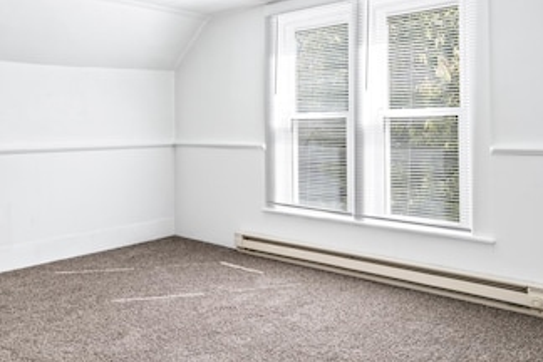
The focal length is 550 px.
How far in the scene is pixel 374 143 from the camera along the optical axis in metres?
4.06

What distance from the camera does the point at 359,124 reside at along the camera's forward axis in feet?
13.4

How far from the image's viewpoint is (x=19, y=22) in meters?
4.05

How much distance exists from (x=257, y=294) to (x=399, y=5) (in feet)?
7.43

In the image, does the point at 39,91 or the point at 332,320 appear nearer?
the point at 332,320

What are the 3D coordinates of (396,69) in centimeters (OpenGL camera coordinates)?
(91, 82, -389)

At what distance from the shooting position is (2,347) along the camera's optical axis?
300 centimetres

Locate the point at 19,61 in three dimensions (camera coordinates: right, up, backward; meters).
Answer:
(-2.07, 0.99, -4.44)

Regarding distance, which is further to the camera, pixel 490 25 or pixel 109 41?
pixel 109 41

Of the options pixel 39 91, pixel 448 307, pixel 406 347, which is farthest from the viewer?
pixel 39 91

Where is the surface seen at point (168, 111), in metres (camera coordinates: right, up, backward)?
(-1.05, 0.72, -5.56)

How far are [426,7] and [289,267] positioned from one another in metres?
2.24

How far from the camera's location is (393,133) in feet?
13.0

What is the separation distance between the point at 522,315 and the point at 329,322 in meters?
1.14

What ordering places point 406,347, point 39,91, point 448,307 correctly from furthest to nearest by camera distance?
point 39,91
point 448,307
point 406,347

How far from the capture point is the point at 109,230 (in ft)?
17.0

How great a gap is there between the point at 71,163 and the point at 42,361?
238 centimetres

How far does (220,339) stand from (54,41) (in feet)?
9.25

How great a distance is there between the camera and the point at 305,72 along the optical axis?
449 cm

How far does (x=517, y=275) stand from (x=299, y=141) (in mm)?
1996

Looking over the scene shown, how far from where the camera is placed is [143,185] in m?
5.40

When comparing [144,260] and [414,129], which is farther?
[144,260]

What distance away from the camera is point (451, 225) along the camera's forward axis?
370 cm
